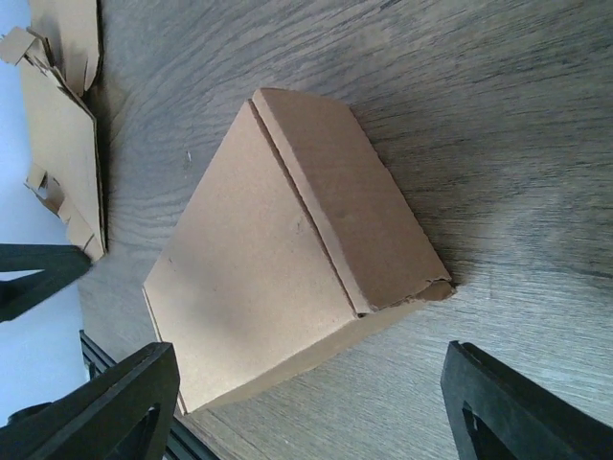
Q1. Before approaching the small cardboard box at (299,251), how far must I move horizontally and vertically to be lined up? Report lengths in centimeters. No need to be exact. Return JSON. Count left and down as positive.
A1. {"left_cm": 0, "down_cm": -1}

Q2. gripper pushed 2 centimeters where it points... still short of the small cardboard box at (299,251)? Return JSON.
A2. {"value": true}

